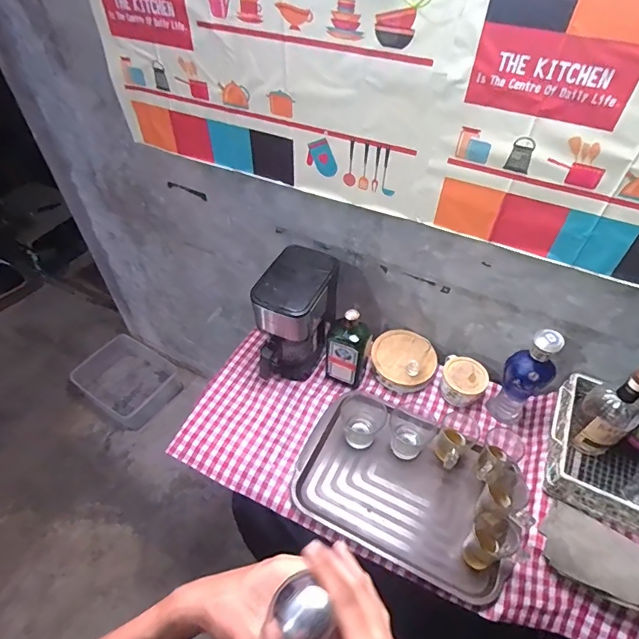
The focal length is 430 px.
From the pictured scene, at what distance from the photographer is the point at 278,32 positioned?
0.710 metres

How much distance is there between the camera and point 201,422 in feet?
3.118

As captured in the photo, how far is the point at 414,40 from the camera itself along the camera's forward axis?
64.2cm

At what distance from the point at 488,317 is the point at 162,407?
1282mm

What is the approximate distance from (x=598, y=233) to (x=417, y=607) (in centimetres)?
117.5

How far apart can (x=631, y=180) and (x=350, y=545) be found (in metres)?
0.764

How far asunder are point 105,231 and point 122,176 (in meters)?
0.224

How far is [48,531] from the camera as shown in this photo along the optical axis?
1.374 metres

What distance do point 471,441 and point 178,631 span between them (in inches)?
24.97

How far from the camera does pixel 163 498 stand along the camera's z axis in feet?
4.861

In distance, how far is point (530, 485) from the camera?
0.844 m

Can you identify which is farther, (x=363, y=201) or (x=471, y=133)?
(x=363, y=201)

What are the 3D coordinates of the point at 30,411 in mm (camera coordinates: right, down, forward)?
(-1153, 367, 1707)

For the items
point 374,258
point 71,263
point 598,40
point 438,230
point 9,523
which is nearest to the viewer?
point 598,40

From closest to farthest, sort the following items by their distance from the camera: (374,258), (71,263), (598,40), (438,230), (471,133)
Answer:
(598,40)
(471,133)
(438,230)
(374,258)
(71,263)

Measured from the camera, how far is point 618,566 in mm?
703

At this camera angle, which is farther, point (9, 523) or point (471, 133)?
point (9, 523)

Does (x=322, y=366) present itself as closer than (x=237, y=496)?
No

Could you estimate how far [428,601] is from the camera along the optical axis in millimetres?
1287

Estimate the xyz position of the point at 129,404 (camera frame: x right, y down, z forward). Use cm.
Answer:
(-75.1, 33.5, 169.2)

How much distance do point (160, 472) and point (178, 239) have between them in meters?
0.851

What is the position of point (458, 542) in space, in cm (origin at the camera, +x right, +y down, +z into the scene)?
(26.1, 41.8, 80.3)

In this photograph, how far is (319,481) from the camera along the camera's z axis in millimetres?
864
